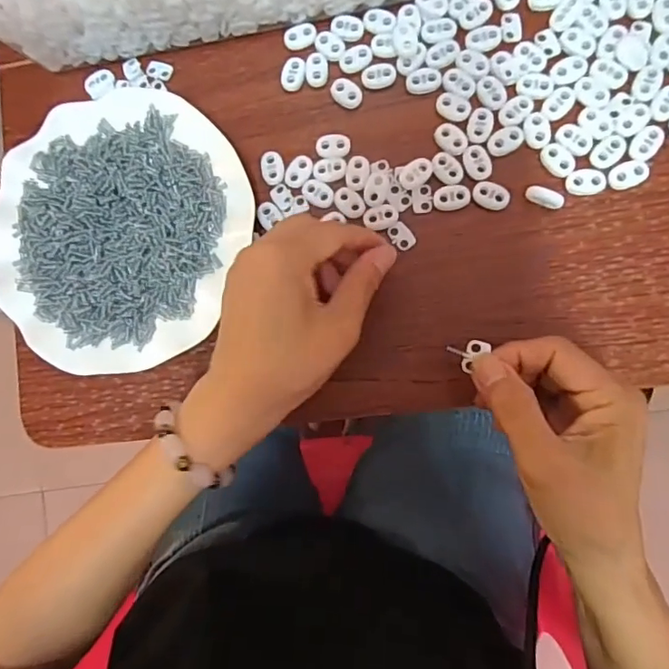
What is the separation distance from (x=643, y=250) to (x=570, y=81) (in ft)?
0.38

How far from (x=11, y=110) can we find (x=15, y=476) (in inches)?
70.42

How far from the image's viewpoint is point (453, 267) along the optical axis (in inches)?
13.27

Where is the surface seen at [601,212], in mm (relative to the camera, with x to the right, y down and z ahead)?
(164, -76, 331)

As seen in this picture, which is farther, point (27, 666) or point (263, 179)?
point (263, 179)

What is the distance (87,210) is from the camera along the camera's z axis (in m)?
0.34

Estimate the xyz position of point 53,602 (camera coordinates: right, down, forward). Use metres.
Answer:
(-0.146, 0.139, 0.263)

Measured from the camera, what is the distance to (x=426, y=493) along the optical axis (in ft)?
1.50

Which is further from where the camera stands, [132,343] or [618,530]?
[132,343]

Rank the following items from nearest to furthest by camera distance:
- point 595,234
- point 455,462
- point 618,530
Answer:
point 618,530, point 595,234, point 455,462

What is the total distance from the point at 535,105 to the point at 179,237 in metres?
0.24

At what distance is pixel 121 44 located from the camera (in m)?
0.35

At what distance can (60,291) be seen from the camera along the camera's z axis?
0.34 meters

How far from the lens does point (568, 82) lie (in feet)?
1.08

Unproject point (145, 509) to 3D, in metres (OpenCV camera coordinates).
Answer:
(-0.100, 0.092, 0.268)

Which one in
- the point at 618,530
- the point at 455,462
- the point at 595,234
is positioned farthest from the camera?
the point at 455,462

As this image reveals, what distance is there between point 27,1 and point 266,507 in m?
0.42

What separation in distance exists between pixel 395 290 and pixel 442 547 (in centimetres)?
24.0

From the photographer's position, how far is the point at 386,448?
0.48m

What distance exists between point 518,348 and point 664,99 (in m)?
0.19

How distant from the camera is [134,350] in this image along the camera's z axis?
0.34 metres

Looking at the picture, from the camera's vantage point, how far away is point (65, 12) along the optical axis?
31.7 cm

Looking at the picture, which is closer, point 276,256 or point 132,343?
point 276,256
